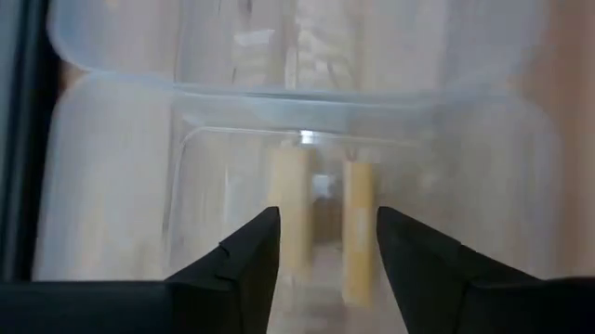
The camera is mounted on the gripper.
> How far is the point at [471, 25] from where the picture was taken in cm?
18.5
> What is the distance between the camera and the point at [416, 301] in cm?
7.8
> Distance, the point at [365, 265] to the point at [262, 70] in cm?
13.9
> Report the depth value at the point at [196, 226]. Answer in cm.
20.4
